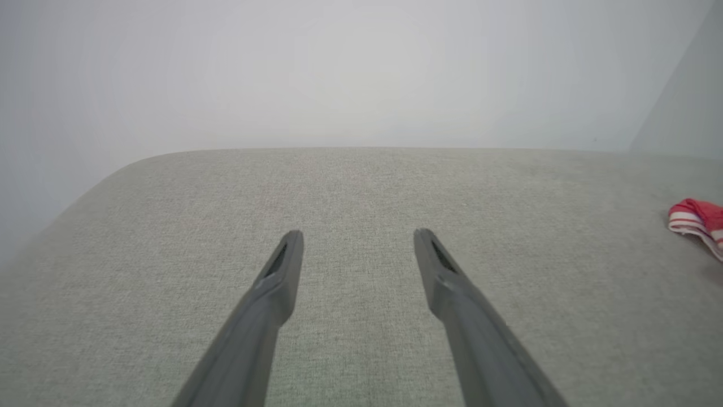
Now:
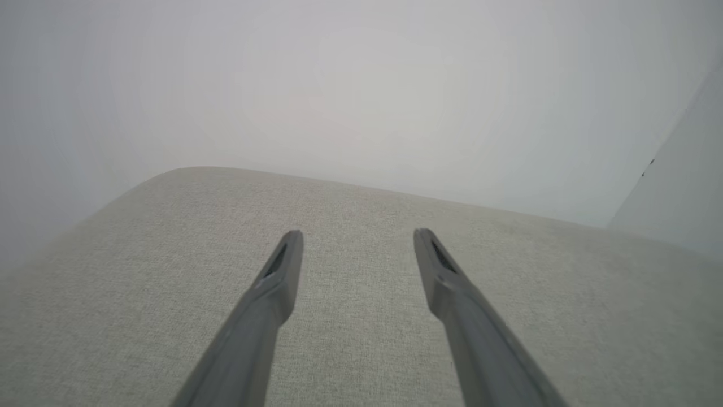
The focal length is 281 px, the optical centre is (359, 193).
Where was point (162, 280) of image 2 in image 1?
[104, 310]
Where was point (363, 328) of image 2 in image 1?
[367, 335]
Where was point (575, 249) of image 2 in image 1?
[610, 182]
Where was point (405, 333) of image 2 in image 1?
[424, 332]
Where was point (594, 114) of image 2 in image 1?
[609, 19]
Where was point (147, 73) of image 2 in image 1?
[74, 56]
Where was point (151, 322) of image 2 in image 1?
[89, 371]
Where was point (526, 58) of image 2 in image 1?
out of view
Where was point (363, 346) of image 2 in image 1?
[370, 361]
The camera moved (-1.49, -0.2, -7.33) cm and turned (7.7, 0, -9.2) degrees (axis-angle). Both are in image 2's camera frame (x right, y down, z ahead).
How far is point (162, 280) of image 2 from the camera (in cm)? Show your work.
Same point in image 1: (104, 310)
Lens distortion: too large to triangulate
Depth: about 25.7 cm
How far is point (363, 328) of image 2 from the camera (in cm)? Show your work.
Same point in image 1: (367, 335)
Lens distortion: small
Without the rotation = (367, 335) rotated by (-7.7, 0, 9.2) degrees = (340, 385)
Parallax in y = 385 - 328 = 57 px
Pixels from centre = 385 - 193 = 192 px
Depth = (focal length * move down - pixels from centre * move ahead) / parallax = (281 * (-0.2) - 192 * (-7.33)) / 57 = (-56.2 - (-1407.36)) / 57 = 1351.16 / 57 = 23.7 cm
